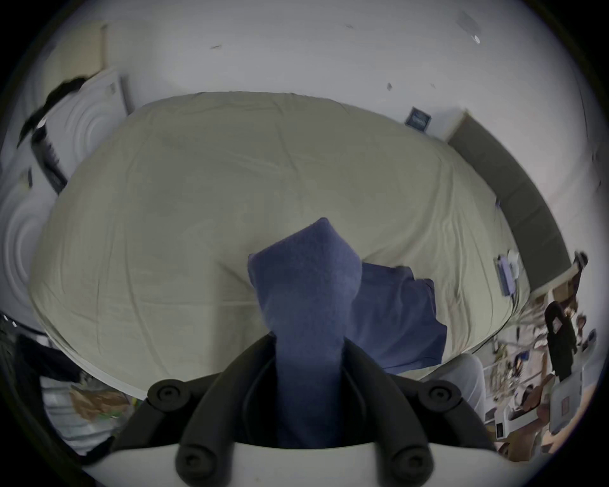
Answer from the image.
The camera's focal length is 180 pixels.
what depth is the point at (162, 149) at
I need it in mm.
343 mm
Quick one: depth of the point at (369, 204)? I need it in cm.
36.1 cm
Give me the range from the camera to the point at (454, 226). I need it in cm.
40.0 cm
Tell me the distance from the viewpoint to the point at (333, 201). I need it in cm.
34.3 cm
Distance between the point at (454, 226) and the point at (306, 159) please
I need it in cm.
45.0 cm
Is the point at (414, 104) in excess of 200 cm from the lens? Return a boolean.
false
